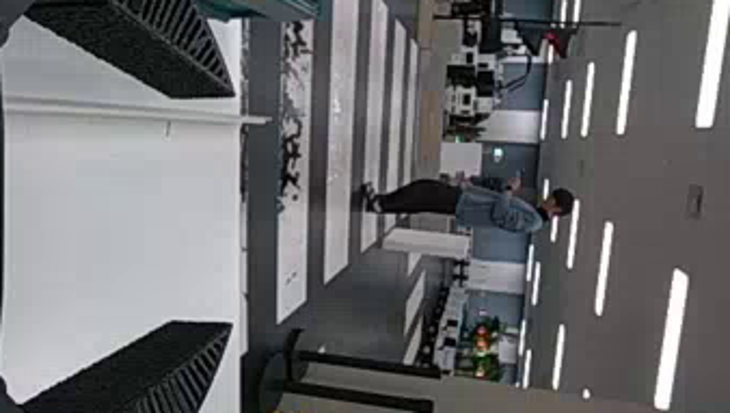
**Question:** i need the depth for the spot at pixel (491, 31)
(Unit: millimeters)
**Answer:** About 9189 millimeters.

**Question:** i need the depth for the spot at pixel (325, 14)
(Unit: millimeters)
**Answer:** About 2896 millimeters.

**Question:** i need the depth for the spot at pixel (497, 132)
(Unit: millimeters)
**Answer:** About 13384 millimeters.

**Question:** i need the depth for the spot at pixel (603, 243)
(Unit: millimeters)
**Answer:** About 6131 millimeters.

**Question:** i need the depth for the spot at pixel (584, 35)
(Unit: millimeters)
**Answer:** About 8610 millimeters.

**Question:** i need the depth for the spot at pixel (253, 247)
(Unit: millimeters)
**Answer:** About 2262 millimeters.

